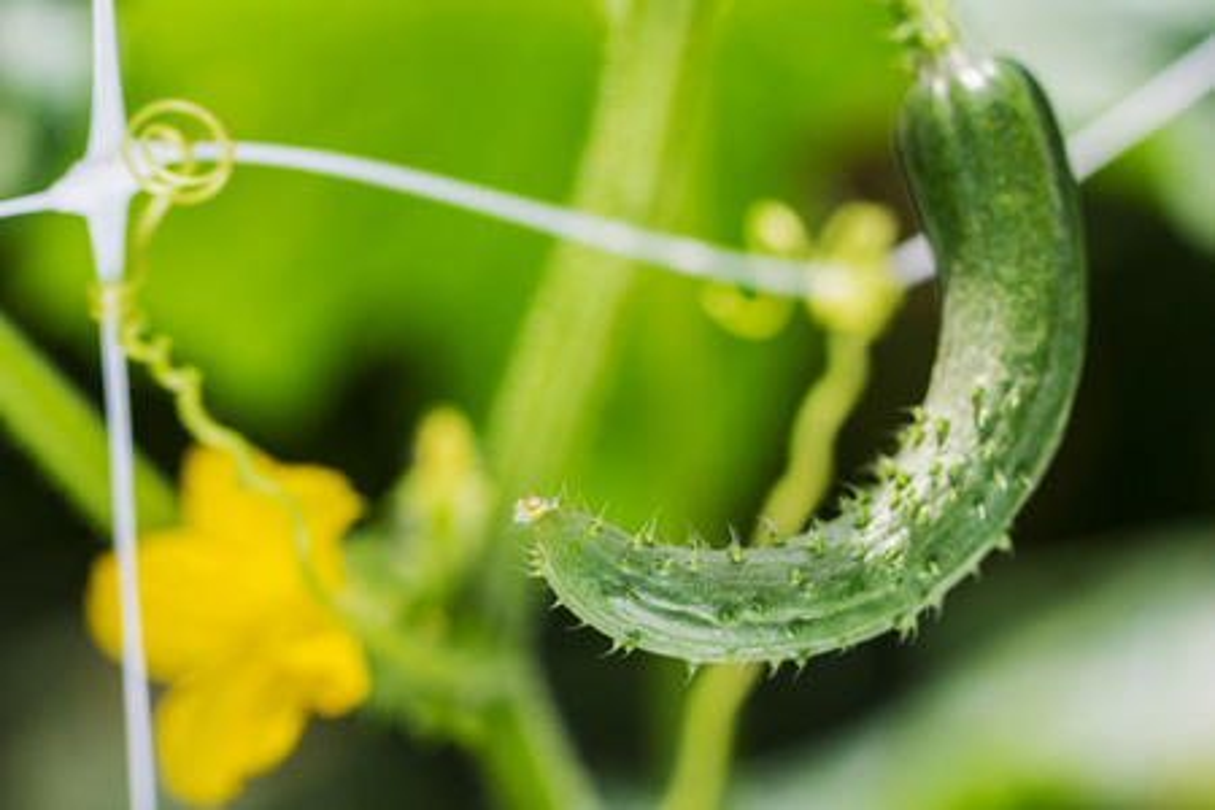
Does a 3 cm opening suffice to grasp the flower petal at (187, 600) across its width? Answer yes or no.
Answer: yes
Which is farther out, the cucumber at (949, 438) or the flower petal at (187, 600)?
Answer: the flower petal
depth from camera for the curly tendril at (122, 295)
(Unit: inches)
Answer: 13.5 in
